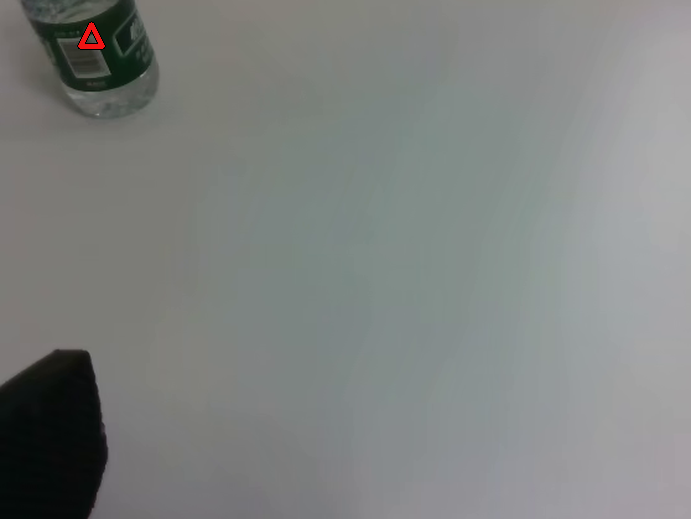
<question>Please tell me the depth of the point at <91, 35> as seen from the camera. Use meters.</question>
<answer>0.433 metres.</answer>
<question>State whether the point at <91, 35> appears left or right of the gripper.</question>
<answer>Left.</answer>
